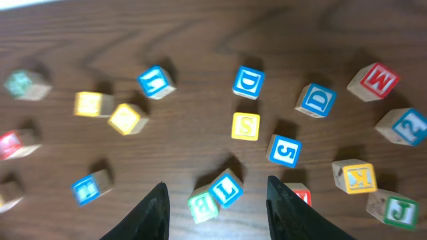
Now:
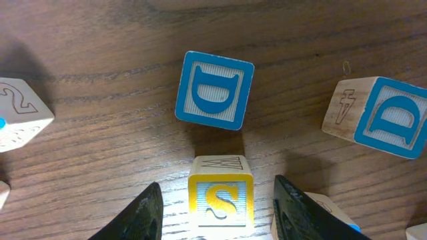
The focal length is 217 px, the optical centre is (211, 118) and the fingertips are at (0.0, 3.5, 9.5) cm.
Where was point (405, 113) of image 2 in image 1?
[321, 98]
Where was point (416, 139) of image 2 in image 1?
[325, 107]
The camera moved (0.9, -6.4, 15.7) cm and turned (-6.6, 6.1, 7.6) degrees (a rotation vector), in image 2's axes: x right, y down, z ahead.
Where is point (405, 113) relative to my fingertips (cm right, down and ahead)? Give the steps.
In image 1: (321, 98)
Lens distortion: small
Corrected for the turn = (321, 98) rotated by (6.6, -6.1, -7.6) degrees = (290, 61)
Parallax in x = 290 - 405 = -115 px
Pixels from centre = 290 - 211 = 79 px
Depth = (focal length × move right - pixels from centre × move ahead) / parallax = (217 × 0.9 - 79 × 15.7) / (-115) = (195.3 - 1240.3) / (-115) = -1045 / (-115) = 9.1 cm
Right of the camera = (x - centre x) × depth / focal length = (405 - 211) × 9.1 / 217 = 8.1 cm
Down from the camera = (y - centre y) × depth / focal length = (113 - 118) × 9.1 / 217 = -0.2 cm
Offset = (right, down, depth) - fingertips = (8.1, -0.2, 9.1) - (0.0, 3.5, 9.5) = (8.1, -3.7, -0.4) cm
Would the fingertips close on that exact spot? no
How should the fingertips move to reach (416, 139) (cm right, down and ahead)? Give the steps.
In image 1: (325, 107)
Lens distortion: small
Corrected for the turn = (325, 107) rotated by (6.6, -6.1, -7.6) degrees = (295, 70)
Parallax in x = 295 - 416 = -121 px
Pixels from centre = 295 - 211 = 84 px
Depth = (focal length × move right - pixels from centre × move ahead) / parallax = (217 × 0.9 - 84 × 15.7) / (-121) = (195.3 - 1318.8) / (-121) = -1123.5 / (-121) = 9.3 cm
Right of the camera ≈ 8.9 cm
Down from the camera ≈ 0.9 cm
Offset = (right, down, depth) - fingertips = (8.9, 0.9, 9.3) - (0.0, 3.5, 9.5) = (8.9, -2.6, -0.2) cm
Would the fingertips close on that exact spot? no
